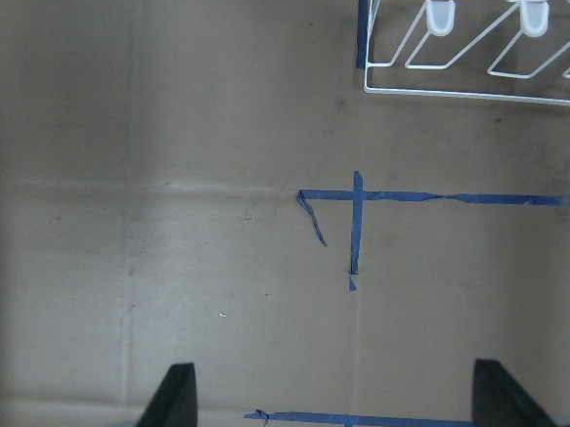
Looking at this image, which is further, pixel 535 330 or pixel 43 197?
pixel 43 197

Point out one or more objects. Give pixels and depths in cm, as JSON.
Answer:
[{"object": "tape cross", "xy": [355, 228], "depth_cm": 48.4}]

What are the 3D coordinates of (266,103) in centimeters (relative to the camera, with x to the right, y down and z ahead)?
(-2.0, -11.9, 49.1)

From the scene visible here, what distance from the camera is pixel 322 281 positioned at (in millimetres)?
488

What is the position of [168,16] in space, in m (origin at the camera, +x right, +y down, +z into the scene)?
(-0.127, -0.216, 0.498)

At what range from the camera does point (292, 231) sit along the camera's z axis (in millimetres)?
490

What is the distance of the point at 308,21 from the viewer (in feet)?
1.59

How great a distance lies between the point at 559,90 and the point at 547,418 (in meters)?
0.45

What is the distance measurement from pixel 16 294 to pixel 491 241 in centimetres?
52.3

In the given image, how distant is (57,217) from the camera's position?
512 mm

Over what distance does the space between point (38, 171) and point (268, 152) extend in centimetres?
25.8

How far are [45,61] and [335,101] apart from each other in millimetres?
326

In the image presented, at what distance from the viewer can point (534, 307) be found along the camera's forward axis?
46.9 centimetres

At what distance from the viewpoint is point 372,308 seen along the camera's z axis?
1.587 ft

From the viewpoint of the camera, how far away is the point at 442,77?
1.554 feet

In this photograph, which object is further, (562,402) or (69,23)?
(69,23)

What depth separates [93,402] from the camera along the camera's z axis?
0.51 m
